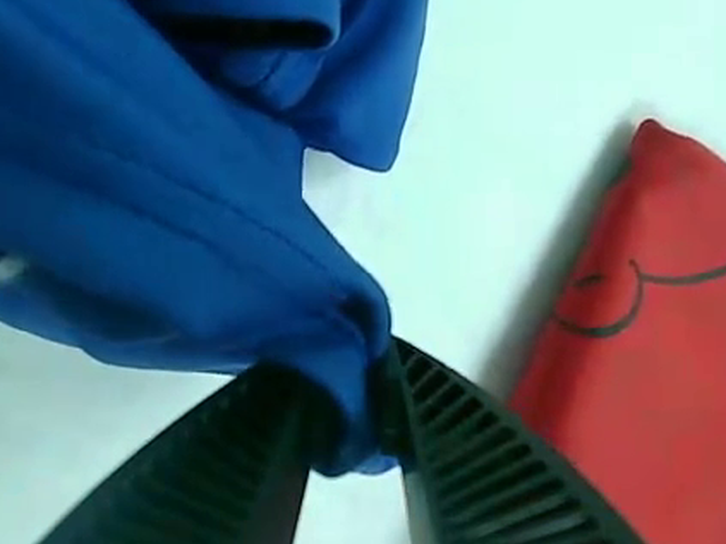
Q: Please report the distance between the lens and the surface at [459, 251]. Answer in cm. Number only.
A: 19.6
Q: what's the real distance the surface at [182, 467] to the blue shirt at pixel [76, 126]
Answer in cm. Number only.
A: 5.0
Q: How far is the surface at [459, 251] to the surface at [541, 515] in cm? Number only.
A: 11.3
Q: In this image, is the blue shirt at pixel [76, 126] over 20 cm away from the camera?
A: No.
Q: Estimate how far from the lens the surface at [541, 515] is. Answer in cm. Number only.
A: 8.8
